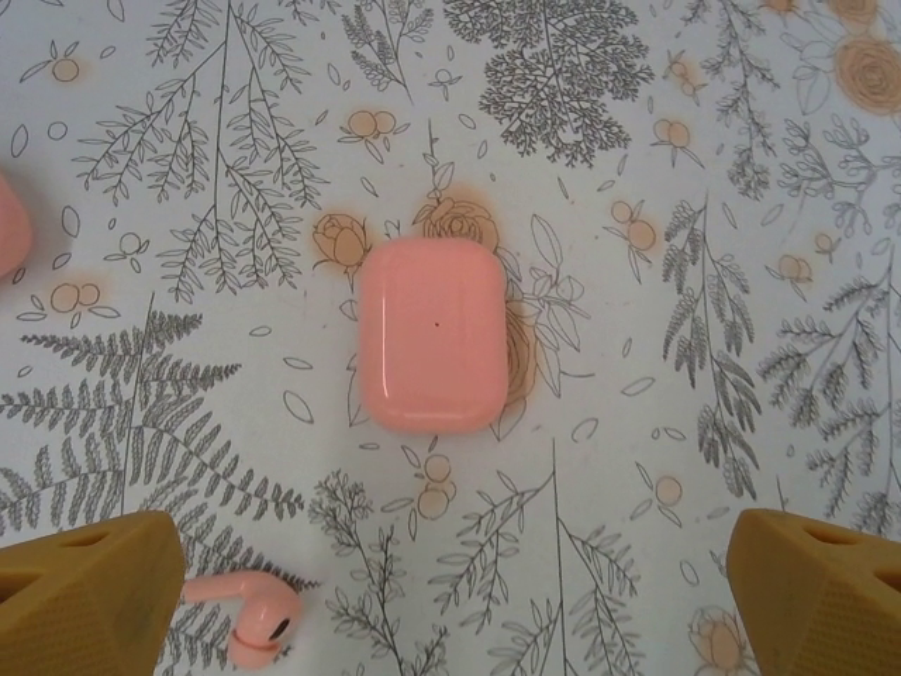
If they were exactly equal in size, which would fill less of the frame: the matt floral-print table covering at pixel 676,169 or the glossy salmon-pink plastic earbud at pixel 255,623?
The matt floral-print table covering.
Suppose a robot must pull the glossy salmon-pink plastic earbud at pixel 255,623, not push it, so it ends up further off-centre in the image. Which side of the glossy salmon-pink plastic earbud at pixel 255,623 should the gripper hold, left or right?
Left.
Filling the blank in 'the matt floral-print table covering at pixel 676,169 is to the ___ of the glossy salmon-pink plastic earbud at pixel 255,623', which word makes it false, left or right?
Left.
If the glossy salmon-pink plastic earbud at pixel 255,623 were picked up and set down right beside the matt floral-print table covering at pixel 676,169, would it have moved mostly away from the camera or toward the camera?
Away from the camera.
